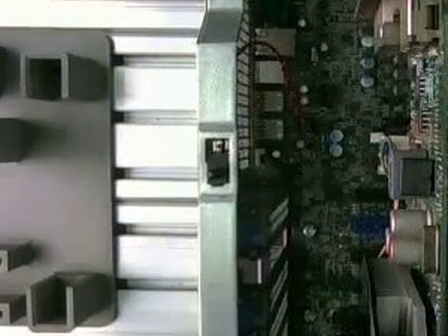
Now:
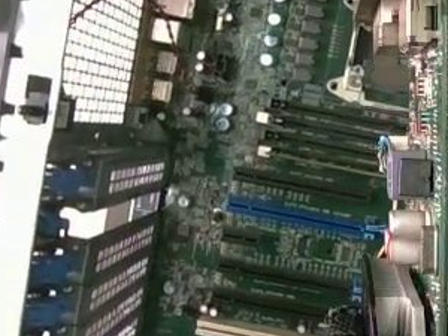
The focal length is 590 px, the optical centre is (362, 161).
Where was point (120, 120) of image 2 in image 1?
[247, 164]
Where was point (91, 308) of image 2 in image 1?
out of view
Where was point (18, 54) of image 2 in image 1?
[123, 119]
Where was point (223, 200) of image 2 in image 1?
[346, 223]
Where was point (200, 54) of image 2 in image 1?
[303, 88]
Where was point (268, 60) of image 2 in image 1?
[368, 82]
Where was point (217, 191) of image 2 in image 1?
[339, 216]
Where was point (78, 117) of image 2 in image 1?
hidden
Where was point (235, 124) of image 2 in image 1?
[346, 148]
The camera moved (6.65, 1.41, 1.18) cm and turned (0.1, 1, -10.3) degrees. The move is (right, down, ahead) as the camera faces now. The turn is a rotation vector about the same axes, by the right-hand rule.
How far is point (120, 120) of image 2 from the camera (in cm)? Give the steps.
Same point in image 1: (247, 164)
Lens distortion: small
Without the rotation = (247, 164) rotated by (-0.1, -1, 10.3) degrees = (238, 143)
Shift in x = 238 - 120 = 118 px
Pixels from centre = 238 - 362 = -124 px
Depth = (focal length * move right - pixels from centre * move ahead) / shift = (590 * 6.65 - (-124) * 1.18) / 118 = (3923.5 - (-146.32)) / 118 = 4069.82 / 118 = 34.5 cm
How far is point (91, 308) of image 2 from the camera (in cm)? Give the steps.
Same point in image 1: out of view, so can't triangulate
Estimated depth ~ 29.7 cm
